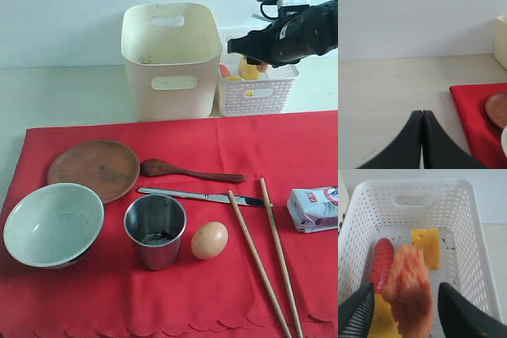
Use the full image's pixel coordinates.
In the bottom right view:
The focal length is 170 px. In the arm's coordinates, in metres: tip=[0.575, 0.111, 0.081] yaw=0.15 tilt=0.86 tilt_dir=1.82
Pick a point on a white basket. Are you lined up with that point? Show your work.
White basket: pixel (466, 239)
Spot straight below the gripper: (404, 292)
Offset right in the picture ≈ 0.066 m
Offset up in the picture ≈ 0.076 m
Picture right, in the arm's axes = (cos(yaw), sin(yaw)) = (cos(0.15), sin(0.15)) = (0.989, 0.149)
Picture up, in the arm's axes = (-sin(yaw), cos(yaw)) = (-0.149, 0.989)
Move = offset right × picture right + offset up × picture up = 0.066 × (0.989, 0.149) + 0.076 × (-0.149, 0.989) = (0.054, 0.085) m
Target = tip + move = (0.575, 0.111) + (0.054, 0.085) = (0.629, 0.196) m
Length of the move = √(0.054² + 0.085²) = 0.101 m
Lined up (within 0.02 m)? 0.101 ≥ 0.02, so no
